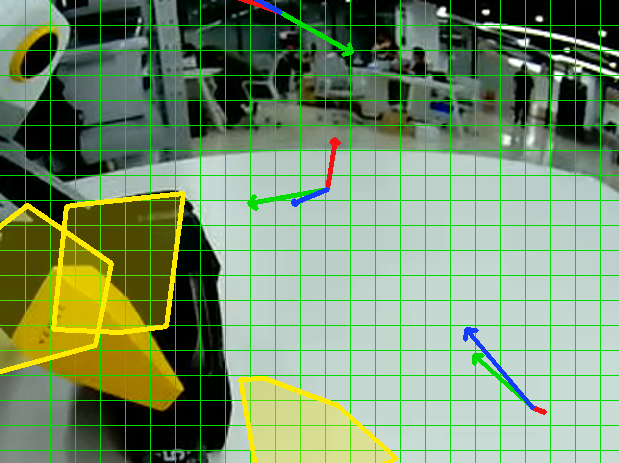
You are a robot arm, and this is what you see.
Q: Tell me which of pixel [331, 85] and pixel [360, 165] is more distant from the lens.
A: pixel [331, 85]
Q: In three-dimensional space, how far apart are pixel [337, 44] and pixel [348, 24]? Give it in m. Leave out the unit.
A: 0.39
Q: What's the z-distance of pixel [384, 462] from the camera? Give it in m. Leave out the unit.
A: 0.14
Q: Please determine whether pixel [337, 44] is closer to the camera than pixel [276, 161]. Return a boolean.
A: false
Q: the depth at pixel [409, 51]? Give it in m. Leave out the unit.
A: 5.35
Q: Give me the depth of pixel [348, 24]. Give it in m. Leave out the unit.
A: 5.63
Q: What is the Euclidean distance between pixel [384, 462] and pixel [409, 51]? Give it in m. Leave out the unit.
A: 6.01
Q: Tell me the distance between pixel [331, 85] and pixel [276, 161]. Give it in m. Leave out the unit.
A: 4.78
